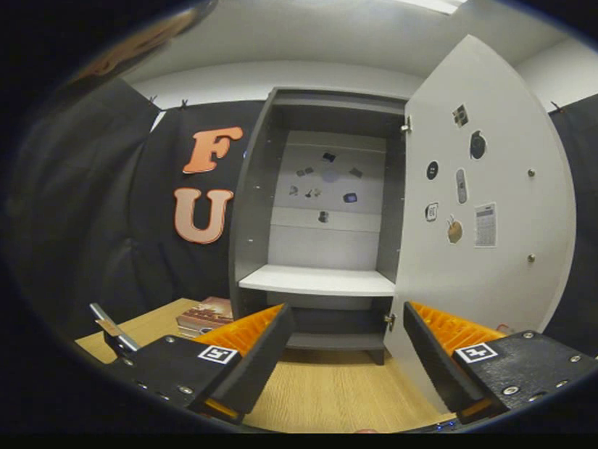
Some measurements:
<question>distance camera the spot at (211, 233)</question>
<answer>94.5 centimetres.</answer>
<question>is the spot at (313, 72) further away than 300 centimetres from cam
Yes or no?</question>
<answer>No.</answer>
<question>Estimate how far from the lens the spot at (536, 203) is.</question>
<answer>11.4 centimetres.</answer>
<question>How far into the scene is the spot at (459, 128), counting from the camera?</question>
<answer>24.5 centimetres.</answer>
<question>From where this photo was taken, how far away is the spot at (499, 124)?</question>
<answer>15.7 centimetres.</answer>
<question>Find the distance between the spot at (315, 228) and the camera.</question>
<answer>79.7 centimetres.</answer>
